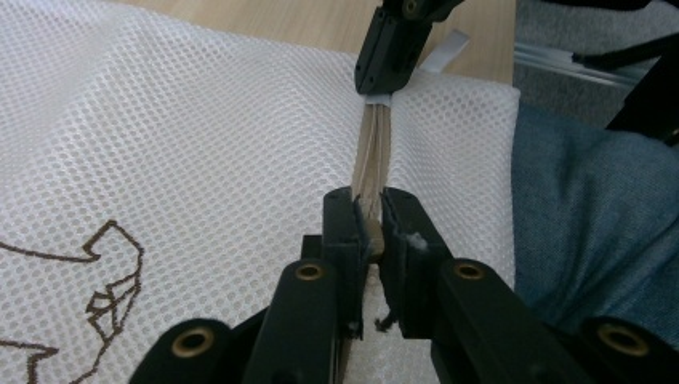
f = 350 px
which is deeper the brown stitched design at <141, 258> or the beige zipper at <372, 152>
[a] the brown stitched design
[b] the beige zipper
[b] the beige zipper
